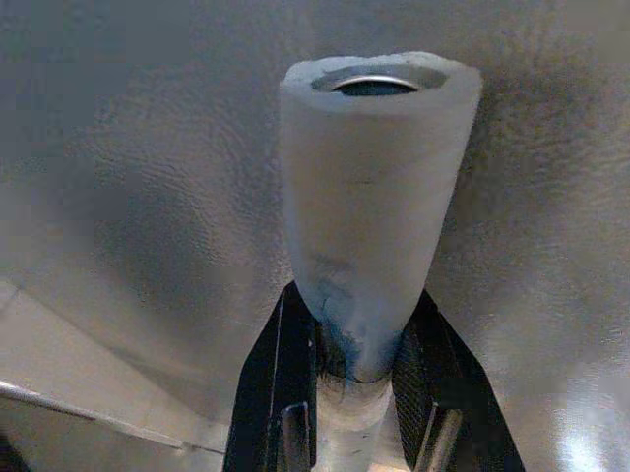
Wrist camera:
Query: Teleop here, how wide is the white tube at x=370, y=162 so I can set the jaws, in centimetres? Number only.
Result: 2.6
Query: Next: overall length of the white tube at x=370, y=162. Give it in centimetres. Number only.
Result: 4.5
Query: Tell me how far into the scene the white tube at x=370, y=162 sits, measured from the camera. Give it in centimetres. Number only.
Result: 5.4
